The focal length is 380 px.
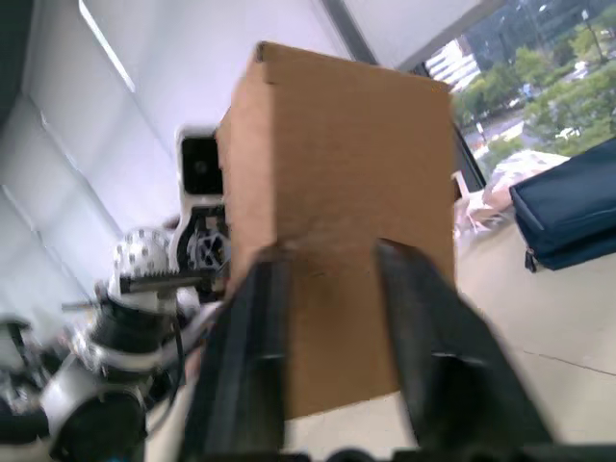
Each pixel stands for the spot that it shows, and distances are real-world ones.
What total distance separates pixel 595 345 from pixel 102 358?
1.263ft

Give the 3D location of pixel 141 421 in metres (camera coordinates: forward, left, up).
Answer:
(0.306, 0.133, -0.160)

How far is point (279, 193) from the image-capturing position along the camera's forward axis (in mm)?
99

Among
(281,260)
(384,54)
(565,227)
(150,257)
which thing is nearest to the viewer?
(281,260)

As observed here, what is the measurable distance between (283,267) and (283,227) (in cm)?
1.9

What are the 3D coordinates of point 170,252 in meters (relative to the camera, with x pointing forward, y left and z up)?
(0.234, 0.082, -0.016)

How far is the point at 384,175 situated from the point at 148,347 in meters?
0.266

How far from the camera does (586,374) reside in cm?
27.0

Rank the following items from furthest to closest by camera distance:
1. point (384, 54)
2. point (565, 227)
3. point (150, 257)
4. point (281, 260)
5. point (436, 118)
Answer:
point (384, 54) > point (565, 227) > point (150, 257) > point (436, 118) > point (281, 260)

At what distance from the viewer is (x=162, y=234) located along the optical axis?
11.68 inches

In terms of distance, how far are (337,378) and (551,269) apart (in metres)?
0.400

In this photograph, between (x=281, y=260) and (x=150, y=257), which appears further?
(x=150, y=257)

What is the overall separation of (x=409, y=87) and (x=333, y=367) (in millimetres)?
85

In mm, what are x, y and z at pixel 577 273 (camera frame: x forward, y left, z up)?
(377, -280, -48)

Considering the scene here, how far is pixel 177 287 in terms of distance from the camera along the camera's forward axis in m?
0.221

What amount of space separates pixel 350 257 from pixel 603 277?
0.368 meters

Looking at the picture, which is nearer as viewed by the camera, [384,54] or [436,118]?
[436,118]

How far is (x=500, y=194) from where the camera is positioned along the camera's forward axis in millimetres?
557

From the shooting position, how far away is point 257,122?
0.104 m

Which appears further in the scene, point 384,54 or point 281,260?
point 384,54

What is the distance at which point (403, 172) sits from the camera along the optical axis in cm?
11.4

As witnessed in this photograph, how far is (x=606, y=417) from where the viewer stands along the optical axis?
23.6cm

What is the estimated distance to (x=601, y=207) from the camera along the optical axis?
0.375m
